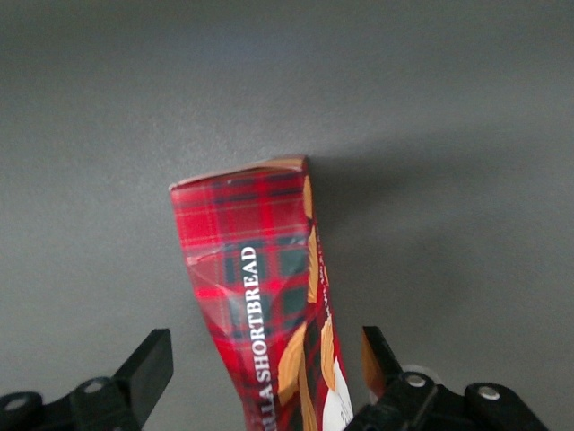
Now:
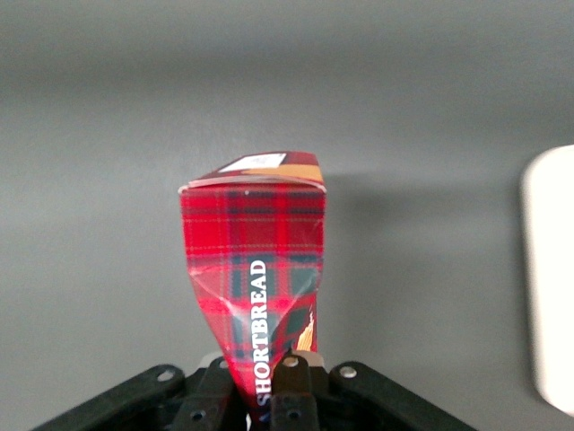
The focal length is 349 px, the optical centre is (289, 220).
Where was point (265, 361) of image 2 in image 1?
moved
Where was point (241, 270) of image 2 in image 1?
moved
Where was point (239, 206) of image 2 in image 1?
moved
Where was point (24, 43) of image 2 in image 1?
out of view
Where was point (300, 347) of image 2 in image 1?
moved
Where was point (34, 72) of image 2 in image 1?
out of view
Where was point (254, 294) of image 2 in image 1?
moved
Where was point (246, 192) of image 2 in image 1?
moved
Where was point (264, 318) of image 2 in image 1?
moved
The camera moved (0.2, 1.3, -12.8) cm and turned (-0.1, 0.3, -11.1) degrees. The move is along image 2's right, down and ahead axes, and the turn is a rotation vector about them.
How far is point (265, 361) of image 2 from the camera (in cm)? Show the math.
In image 1: it moved, so can't triangulate
Estimated depth ≈ 10.2 cm
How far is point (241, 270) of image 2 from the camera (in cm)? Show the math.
In image 1: it moved, so can't triangulate
Estimated depth ≈ 10.2 cm
